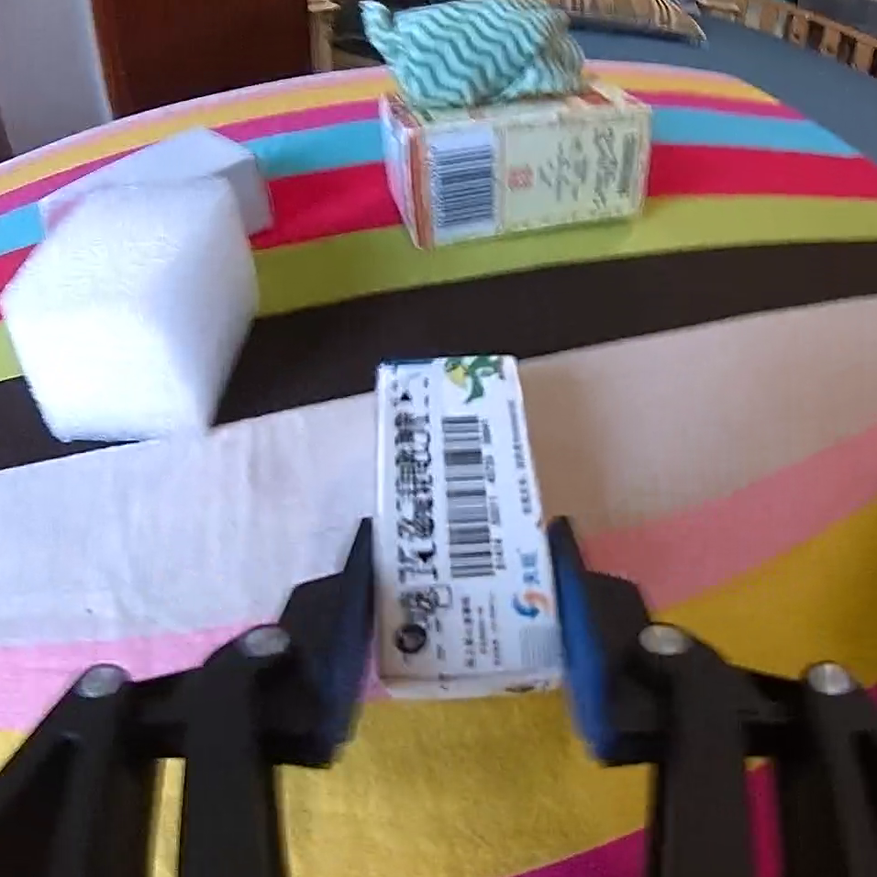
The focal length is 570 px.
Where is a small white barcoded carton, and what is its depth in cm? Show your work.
Position in the image: (460, 500)
Opposite edges: (376, 531), (542, 522)
Size in the image = √((542 − 376)² + (531 − 522)²) = 166 px
Physical size ≈ 3.2 cm
Distance = focal length × physical size ÷ size in the image = 570 × 3.2 ÷ 166 = 11.0 cm
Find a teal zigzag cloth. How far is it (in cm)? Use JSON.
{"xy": [478, 50], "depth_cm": 16.7}
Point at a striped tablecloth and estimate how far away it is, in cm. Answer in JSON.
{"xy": [836, 527], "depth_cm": 13.3}
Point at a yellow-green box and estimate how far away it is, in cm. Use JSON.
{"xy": [524, 170], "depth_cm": 19.4}
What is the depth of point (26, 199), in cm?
26.9
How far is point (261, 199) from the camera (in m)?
0.209
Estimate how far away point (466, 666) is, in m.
0.092
